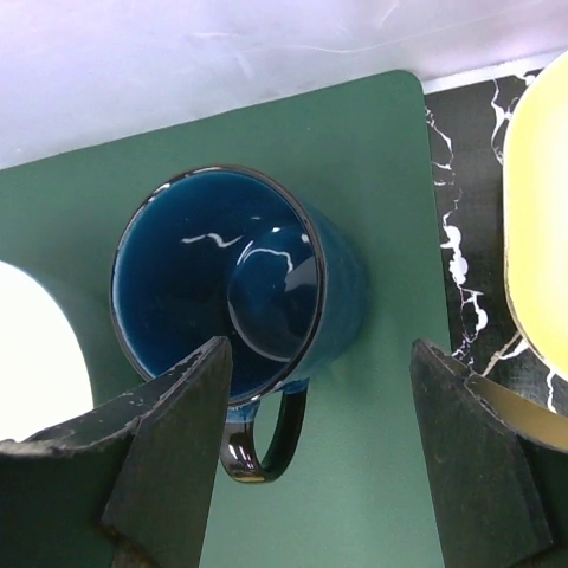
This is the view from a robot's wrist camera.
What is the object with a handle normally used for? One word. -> Drinking
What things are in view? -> A dark blue mug, a green mat, part of a white round object, part of a yellow object, a black surface with white veins, a pale shiny surface and two dark gripper fingers are in view.
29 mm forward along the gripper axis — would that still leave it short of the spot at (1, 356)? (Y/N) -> Y.
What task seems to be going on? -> The gripper seems to be positioned to pick up a mug.
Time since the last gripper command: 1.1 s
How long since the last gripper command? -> It has been 1.1 s since the last gripper command.
